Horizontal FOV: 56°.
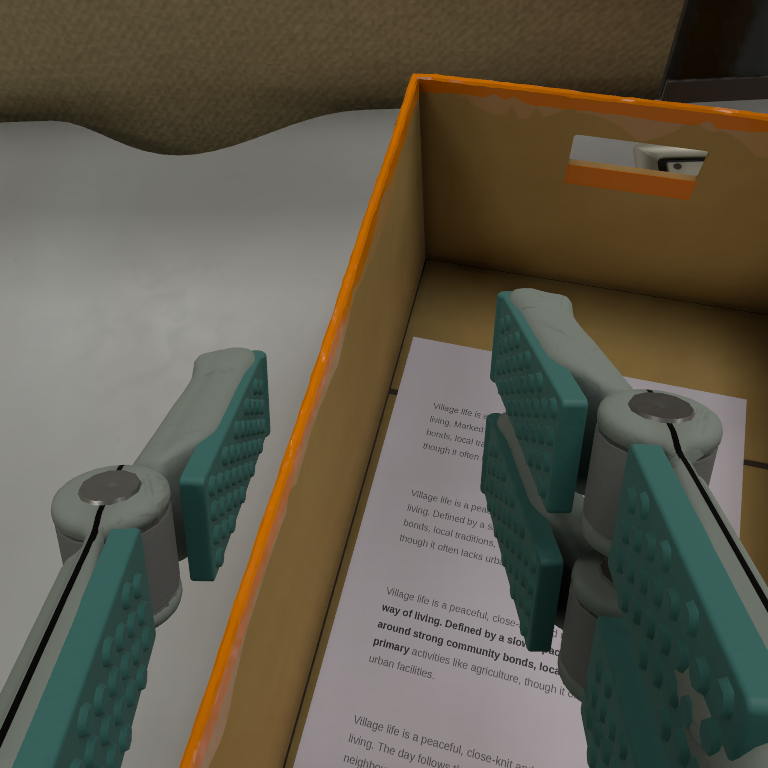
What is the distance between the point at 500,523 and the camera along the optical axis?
0.443 ft

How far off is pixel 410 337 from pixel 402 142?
148 mm

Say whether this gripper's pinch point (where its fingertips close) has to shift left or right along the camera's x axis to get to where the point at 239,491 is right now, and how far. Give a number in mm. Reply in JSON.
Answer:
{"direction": "left", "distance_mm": 23}

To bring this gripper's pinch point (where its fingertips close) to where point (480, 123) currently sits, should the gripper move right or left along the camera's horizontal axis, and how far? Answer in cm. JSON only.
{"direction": "right", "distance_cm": 5.3}

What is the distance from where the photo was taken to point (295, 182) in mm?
552

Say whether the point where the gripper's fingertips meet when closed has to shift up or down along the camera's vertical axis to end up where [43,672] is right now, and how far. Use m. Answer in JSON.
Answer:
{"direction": "down", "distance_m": 0.018}

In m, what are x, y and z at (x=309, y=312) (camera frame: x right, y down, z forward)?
(-0.051, -0.049, 0.499)

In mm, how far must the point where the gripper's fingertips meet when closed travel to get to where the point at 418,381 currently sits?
335

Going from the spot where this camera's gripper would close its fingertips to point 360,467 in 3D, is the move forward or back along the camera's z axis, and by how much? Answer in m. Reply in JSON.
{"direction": "forward", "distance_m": 0.292}

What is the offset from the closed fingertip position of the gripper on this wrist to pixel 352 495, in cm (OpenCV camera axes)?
(-1.7, 5.5, 28.5)

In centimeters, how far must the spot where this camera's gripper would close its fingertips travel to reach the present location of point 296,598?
22.4

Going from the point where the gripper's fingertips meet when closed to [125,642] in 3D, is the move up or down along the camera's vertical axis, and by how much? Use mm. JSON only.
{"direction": "down", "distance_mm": 19}

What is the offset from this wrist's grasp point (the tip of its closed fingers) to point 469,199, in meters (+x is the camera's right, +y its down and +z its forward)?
(0.053, -0.122, 0.312)

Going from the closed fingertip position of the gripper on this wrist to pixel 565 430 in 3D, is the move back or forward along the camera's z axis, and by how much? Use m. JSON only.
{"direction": "back", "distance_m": 0.034}

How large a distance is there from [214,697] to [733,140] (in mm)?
341

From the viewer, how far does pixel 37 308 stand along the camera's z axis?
518 mm

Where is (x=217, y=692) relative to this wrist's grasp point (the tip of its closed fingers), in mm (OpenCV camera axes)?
(-56, 96, 116)

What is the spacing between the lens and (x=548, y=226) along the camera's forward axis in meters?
0.446

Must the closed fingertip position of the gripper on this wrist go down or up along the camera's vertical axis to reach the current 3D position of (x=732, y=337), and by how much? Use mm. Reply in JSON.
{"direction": "up", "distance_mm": 39}
